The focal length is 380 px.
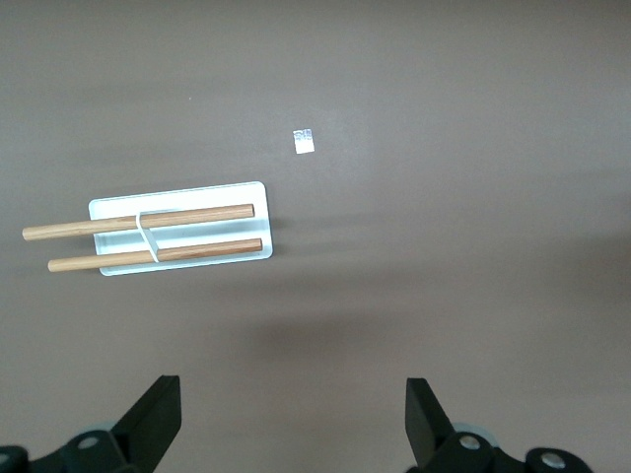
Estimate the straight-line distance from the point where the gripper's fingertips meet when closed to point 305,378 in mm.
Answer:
417

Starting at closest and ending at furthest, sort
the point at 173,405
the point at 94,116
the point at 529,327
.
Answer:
the point at 173,405 < the point at 94,116 < the point at 529,327

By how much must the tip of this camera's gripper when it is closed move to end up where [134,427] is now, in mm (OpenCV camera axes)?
(-45, -6, -50)

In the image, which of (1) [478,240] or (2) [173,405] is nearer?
(2) [173,405]

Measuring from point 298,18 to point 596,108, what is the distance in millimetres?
431

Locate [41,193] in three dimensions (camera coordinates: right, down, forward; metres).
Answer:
(-0.380, -0.065, 0.519)

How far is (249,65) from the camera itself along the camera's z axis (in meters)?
0.509

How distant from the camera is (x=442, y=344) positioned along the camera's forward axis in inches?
21.91

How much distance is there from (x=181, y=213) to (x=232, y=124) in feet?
0.584

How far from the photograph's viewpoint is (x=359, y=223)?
0.535 meters

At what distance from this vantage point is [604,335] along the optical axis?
562mm

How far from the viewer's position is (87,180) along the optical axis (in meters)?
0.519

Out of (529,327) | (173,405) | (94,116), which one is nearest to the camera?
(173,405)

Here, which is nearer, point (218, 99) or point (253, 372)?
point (218, 99)

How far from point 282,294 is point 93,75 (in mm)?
389

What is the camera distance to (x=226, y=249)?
42.7 cm

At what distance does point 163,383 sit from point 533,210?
0.549m

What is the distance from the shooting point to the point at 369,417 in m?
0.566

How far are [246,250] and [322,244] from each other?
0.137 meters

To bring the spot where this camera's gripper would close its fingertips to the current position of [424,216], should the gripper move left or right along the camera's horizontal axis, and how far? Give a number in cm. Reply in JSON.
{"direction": "right", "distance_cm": 15.9}

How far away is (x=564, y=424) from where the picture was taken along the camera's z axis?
575 mm

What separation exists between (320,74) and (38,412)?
0.628m

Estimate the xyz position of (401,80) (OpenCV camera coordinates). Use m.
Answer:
(0.113, -0.218, 0.516)

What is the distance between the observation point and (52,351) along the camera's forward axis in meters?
0.543

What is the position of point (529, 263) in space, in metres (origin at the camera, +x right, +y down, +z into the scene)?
(0.305, 0.033, 0.548)

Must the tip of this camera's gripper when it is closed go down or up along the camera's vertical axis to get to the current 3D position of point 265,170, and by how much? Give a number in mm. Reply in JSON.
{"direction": "up", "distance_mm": 158}
